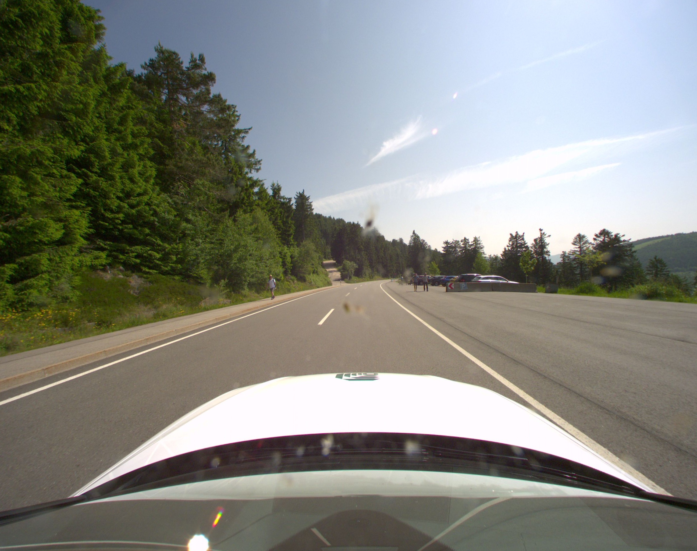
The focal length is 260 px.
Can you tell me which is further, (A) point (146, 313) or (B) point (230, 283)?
(B) point (230, 283)

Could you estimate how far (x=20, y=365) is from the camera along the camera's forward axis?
468cm

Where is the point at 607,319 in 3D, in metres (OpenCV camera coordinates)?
(8.03, 1.43, 8.24)

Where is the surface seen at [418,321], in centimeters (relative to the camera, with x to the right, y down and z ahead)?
(212, 155, 855)

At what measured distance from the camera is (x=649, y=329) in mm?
6779

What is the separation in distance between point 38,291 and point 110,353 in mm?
5294

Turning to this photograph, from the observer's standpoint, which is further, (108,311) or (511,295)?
(511,295)

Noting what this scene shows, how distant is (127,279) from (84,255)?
1860mm

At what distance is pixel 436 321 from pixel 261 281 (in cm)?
1811

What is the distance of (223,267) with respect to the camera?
22187 millimetres

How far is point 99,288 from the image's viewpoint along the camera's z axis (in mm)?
10289

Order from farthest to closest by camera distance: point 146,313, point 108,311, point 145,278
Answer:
point 145,278 → point 146,313 → point 108,311

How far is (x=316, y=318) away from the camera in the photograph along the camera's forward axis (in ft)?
31.1

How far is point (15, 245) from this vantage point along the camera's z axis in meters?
8.29

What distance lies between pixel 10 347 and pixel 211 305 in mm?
7084

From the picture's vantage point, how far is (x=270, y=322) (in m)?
8.97

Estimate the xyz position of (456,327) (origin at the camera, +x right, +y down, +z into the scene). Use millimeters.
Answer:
(2978, 1522, 7548)

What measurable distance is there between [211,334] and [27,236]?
6.57m

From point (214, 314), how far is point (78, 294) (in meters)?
4.43

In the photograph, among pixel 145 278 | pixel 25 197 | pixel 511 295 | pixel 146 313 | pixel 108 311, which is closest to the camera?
pixel 25 197

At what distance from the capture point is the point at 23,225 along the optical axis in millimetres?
7867

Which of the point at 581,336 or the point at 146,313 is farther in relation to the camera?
the point at 146,313

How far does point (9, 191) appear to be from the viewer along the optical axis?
7190mm
